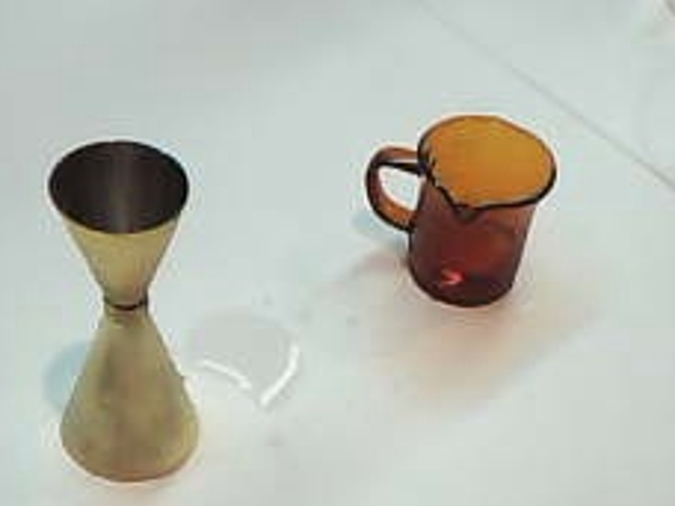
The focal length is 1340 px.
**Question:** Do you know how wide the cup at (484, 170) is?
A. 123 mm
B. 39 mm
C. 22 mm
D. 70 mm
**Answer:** D.

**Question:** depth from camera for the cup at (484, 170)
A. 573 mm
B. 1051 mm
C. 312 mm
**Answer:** A.

